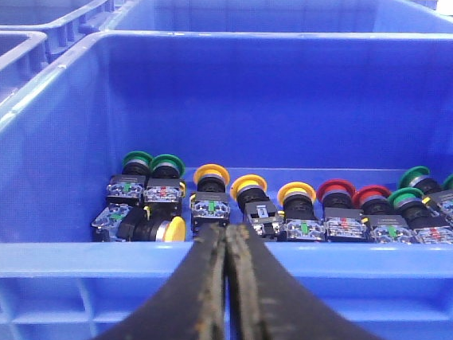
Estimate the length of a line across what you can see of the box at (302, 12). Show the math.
True size ≈ 41.3 cm
Opposite edges: (120, 10), (442, 15)
Size in pixels = √((442 − 120)² + (15 − 10)²) = 322 px
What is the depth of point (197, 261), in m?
0.094
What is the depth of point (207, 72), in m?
0.408
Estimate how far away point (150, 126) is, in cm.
43.5
